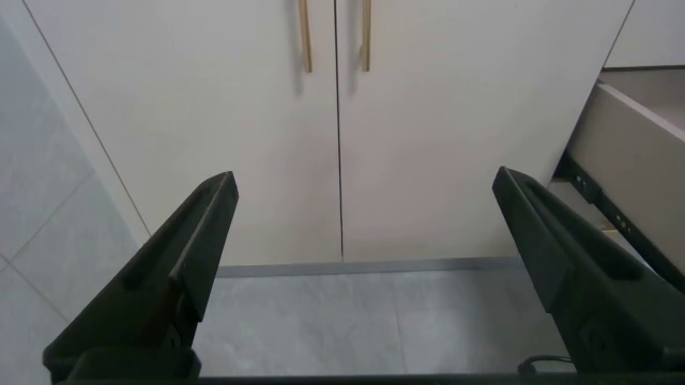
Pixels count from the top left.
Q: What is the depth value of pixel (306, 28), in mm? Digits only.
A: 453
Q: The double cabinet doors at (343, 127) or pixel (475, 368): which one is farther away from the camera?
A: pixel (475, 368)
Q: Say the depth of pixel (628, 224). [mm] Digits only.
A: 505
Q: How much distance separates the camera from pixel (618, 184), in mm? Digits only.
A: 521
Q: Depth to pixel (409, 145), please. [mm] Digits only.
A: 607
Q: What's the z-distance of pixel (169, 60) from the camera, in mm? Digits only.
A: 497
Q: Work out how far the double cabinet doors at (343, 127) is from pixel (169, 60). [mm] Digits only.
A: 278
